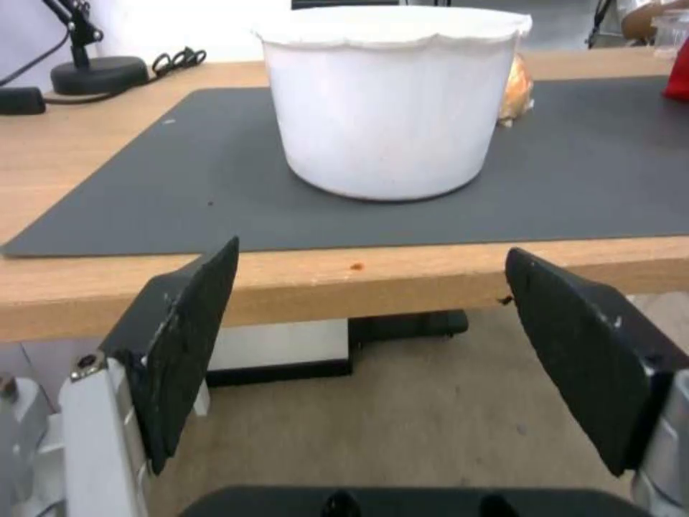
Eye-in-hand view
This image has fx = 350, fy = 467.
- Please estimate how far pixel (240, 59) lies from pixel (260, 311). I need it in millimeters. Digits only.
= 670
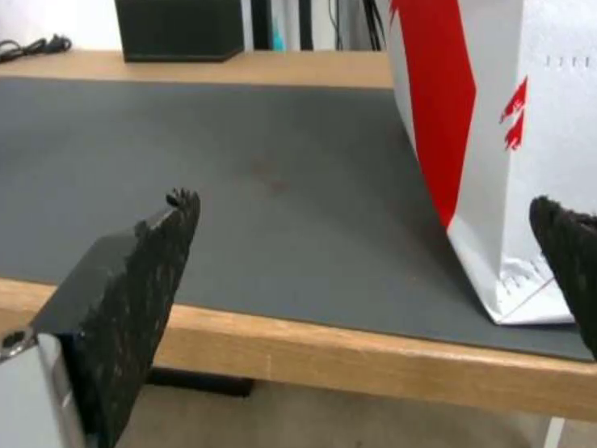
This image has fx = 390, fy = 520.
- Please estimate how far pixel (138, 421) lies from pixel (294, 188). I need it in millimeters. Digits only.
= 1021
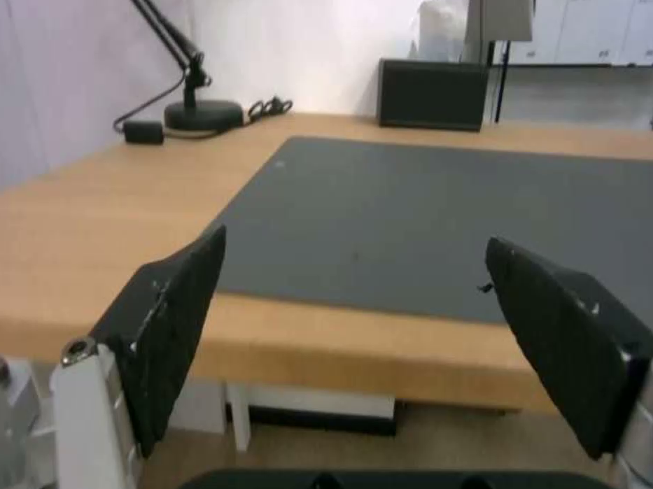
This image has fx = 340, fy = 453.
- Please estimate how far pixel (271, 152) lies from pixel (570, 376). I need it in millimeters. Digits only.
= 449
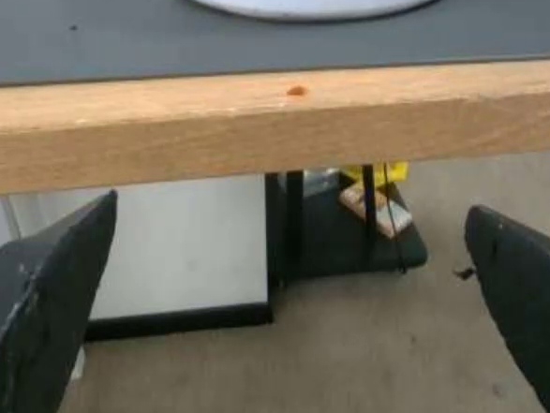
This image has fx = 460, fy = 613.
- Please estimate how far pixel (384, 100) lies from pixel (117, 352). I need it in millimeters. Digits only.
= 1034
